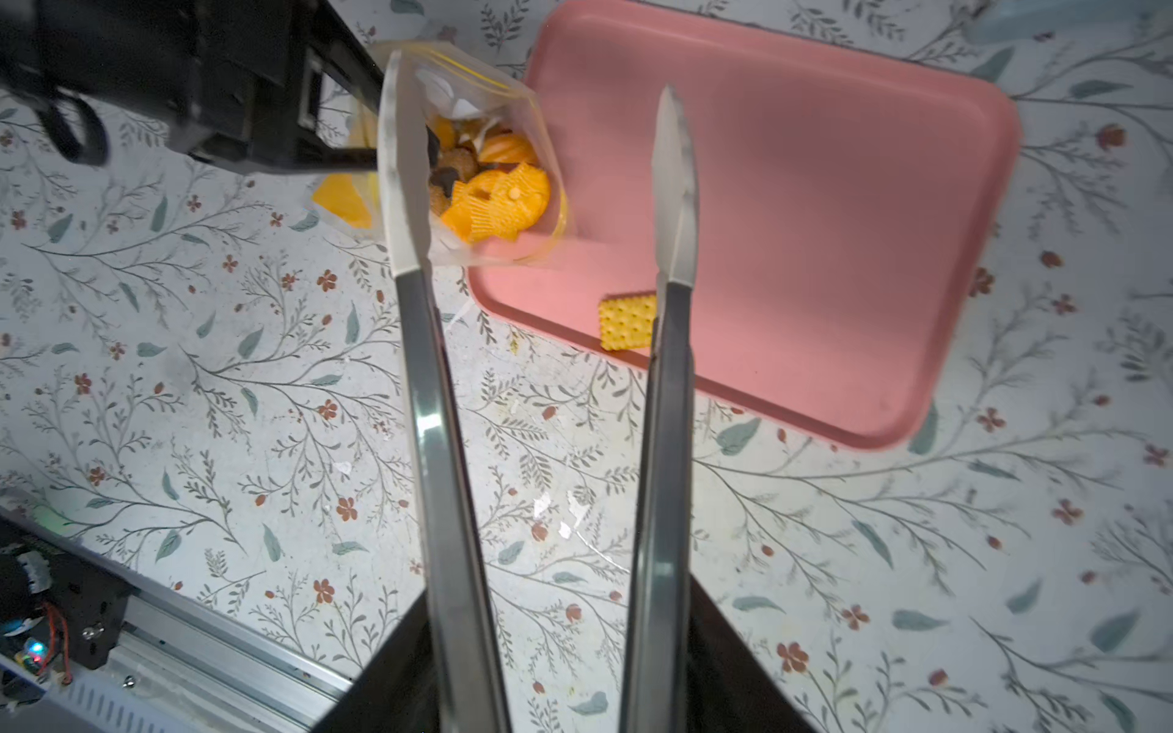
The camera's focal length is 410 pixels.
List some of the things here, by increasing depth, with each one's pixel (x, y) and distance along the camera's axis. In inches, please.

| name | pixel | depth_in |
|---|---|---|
| pink tray | [849, 200] | 10.3 |
| yellow square cracker | [626, 323] | 10.9 |

